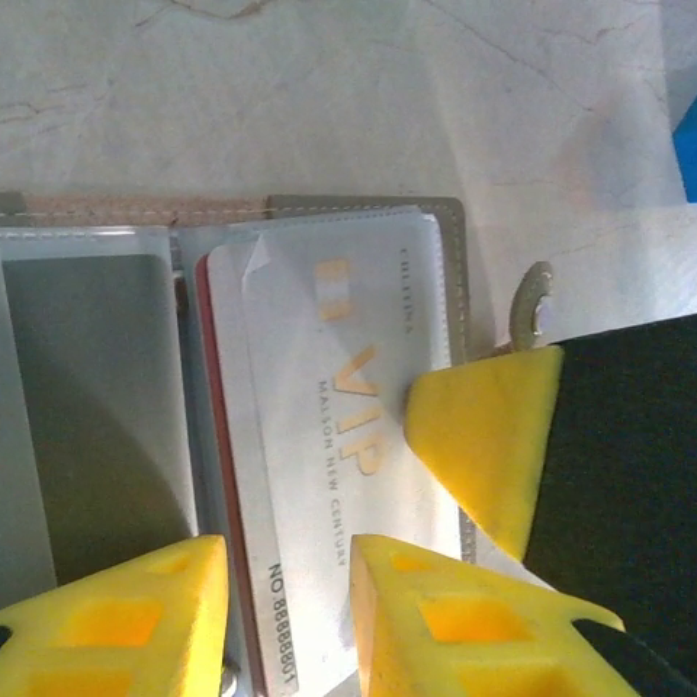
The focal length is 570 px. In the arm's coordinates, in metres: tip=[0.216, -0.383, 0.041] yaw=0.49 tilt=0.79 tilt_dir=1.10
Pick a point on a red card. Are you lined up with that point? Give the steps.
Red card: pixel (227, 447)
Spot straight below the gripper: (254, 549)
Gap right in the picture ≈ -0.005 m
Gap up in the picture ≈ 0.018 m
Picture right, in the arm's axes = (cos(yaw), sin(yaw)) = (cos(0.49), sin(0.49)) = (0.882, 0.471)
Picture up, in the arm's axes = (-sin(yaw), cos(yaw)) = (-0.471, 0.882)
Move = gap right × picture right + gap up × picture up = -0.005 × (0.882, 0.471) + 0.018 × (-0.471, 0.882) = (-0.013, 0.014) m
Goal = tip + move = (0.216, -0.383) + (-0.013, 0.014) = (0.203, -0.369) m
Length of the move = √((-0.013)² + 0.014²) = 0.019 m
Lined up (within 0.02 m)? 0.019 < 0.02, so yes
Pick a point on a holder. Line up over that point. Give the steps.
Holder: pixel (90, 363)
Spot straight below the gripper: (254, 549)
Gap right in the picture ≈ -0.029 m
Gap up in the picture ≈ 0.033 m
Picture right, in the arm's axes = (cos(yaw), sin(yaw)) = (cos(0.49), sin(0.49)) = (0.882, 0.471)
Picture up, in the arm's axes = (-sin(yaw), cos(yaw)) = (-0.471, 0.882)
Move = gap right × picture right + gap up × picture up = -0.029 × (0.882, 0.471) + 0.033 × (-0.471, 0.882) = (-0.041, 0.015) m
Goal = tip + move = (0.216, -0.383) + (-0.041, 0.015) = (0.175, -0.368) m
Length of the move = √((-0.041)² + 0.015²) = 0.044 m
Lined up before the move (within 0.02 m)? 0.044 ≥ 0.02, so no
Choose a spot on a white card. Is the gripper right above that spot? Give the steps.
White card: pixel (327, 420)
Spot straight below the gripper: (254, 549)
Gap right in the picture ≈ 0.017 m
Gap up in the picture ≈ 0.021 m
Picture right, in the arm's axes = (cos(yaw), sin(yaw)) = (cos(0.49), sin(0.49)) = (0.882, 0.471)
Picture up, in the arm's axes = (-sin(yaw), cos(yaw)) = (-0.471, 0.882)
Move = gap right × picture right + gap up × picture up = 0.017 × (0.882, 0.471) + 0.021 × (-0.471, 0.882) = (0.005, 0.027) m
Goal = tip + move = (0.216, -0.383) + (0.005, 0.027) = (0.221, -0.356) m
Length of the move = √(0.005² + 0.027²) = 0.027 m
Lined up (within 0.02 m)? 0.027 ≥ 0.02, so no
